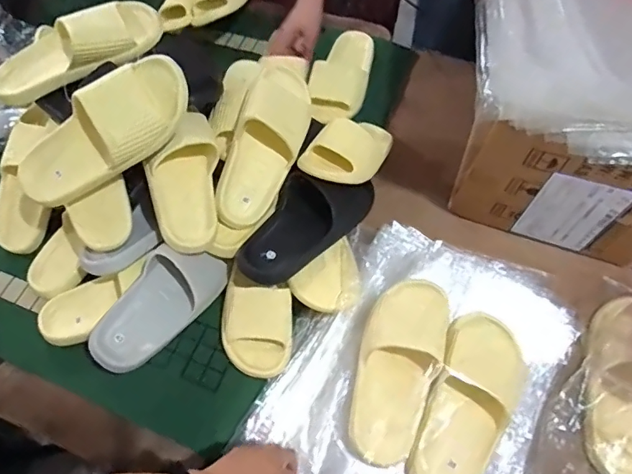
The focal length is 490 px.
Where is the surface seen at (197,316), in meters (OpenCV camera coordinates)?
(-0.178, 0.119, 0.712)

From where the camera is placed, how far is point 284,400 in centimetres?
66.6

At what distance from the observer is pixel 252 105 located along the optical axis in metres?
0.71

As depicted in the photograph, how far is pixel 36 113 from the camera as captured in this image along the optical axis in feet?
2.52

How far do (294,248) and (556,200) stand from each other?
14.71 inches

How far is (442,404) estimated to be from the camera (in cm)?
60.7

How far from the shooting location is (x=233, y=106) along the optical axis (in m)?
0.79

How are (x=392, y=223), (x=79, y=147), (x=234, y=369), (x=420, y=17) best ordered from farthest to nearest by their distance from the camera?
(x=420, y=17), (x=392, y=223), (x=234, y=369), (x=79, y=147)

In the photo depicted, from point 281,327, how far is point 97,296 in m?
0.29

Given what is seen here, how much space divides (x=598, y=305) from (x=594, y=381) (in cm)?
13.6

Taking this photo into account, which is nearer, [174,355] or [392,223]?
[174,355]

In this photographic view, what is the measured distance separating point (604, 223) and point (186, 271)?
595 mm

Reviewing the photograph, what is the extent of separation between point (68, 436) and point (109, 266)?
0.24 m

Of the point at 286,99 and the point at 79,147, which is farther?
the point at 286,99

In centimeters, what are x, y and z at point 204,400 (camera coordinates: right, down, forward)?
(-16.1, 23.4, 67.6)

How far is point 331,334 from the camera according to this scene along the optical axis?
68.9cm

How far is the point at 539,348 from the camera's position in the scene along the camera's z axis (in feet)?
2.23

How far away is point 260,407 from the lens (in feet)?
2.19

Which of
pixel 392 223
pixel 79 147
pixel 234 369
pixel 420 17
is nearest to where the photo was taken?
pixel 79 147

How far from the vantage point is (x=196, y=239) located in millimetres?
688

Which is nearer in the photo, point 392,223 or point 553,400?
point 553,400

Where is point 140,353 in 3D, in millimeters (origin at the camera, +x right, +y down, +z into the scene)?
(-243, 160, 647)

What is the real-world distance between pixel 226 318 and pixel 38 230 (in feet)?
1.15
